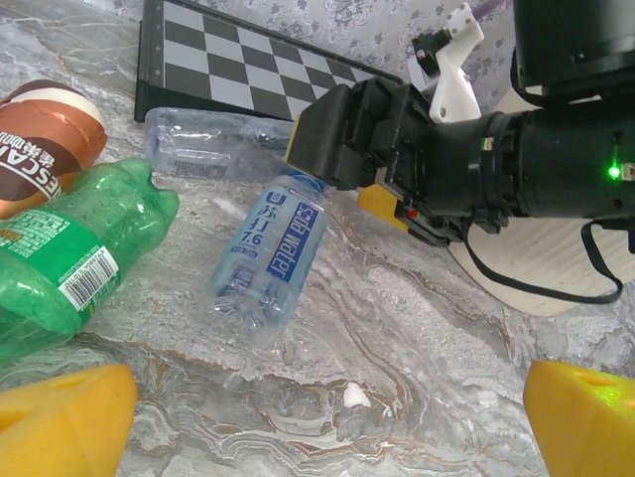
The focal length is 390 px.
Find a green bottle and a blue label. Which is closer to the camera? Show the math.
Green bottle: at (69, 250), depth ≈ 18.8 cm
Blue label: at (283, 262), depth ≈ 24.6 cm
Depths: 18.8 < 24.6
Answer: green bottle
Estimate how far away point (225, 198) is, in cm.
33.8
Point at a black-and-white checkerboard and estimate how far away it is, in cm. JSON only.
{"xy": [212, 57], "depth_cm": 38.9}
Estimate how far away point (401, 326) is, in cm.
33.8
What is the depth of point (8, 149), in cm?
21.0
